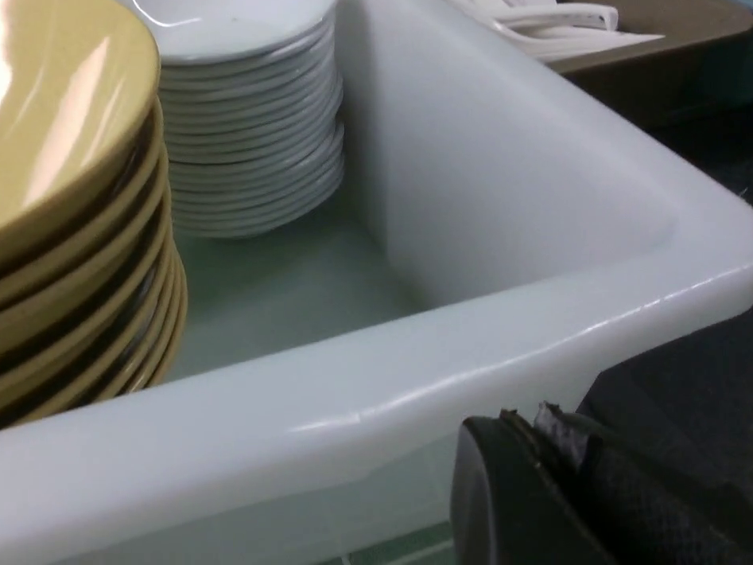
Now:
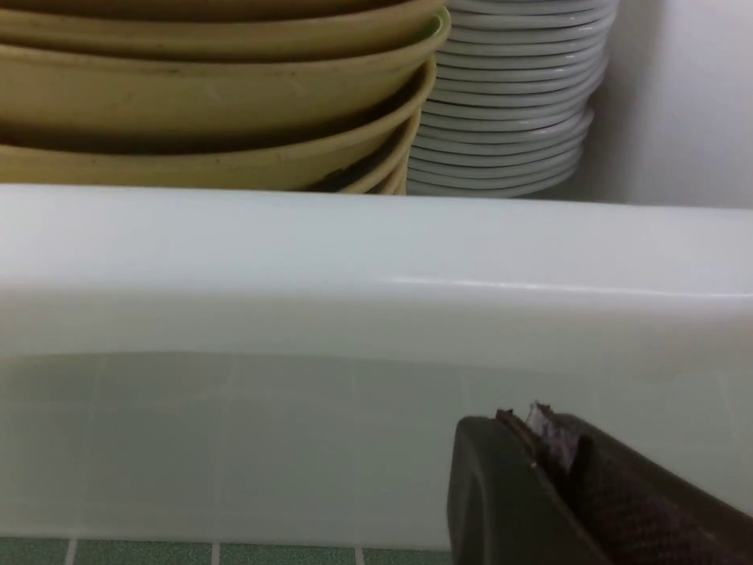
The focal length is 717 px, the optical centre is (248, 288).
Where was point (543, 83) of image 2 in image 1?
[287, 128]
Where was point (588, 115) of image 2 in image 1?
[338, 130]
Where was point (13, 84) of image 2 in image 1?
out of view
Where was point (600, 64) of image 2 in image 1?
[334, 89]
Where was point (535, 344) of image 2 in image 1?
[263, 487]
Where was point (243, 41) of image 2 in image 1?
out of view
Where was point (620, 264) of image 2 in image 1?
[306, 409]
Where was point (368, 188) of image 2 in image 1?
[136, 331]
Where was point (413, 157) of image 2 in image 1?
[200, 211]
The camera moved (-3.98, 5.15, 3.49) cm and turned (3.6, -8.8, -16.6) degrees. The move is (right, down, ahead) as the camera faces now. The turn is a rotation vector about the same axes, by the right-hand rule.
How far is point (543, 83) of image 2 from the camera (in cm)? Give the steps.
Match in image 1: (287, 128)
Lens distortion: small
With the camera's turn undone = (287, 128) rotated by (-3.6, 8.8, 16.6) degrees = (435, 205)
Disparity in y = 205 - 83 = 122 px
Pixels from centre = 205 - 288 = -83 px
Depth = (focal length · move down - pixels from centre · move ahead) / disparity = (717 · 5.15 - (-83) · 3.49) / 122 = (3692.55 - (-289.67)) / 122 = 3982.22 / 122 = 32.6 cm
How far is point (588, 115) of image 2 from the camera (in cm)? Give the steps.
Match in image 1: (338, 130)
Lens distortion: small
With the camera's turn undone = (338, 130) rotated by (-3.6, 8.8, 16.6) degrees = (486, 220)
Disparity in y = 220 - 115 = 105 px
Pixels from centre = 220 - 288 = -68 px
Depth = (focal length · move down - pixels from centre · move ahead) / disparity = (717 · 5.15 - (-68) · 3.49) / 105 = (3692.55 - (-237.32)) / 105 = 3929.87 / 105 = 37.4 cm
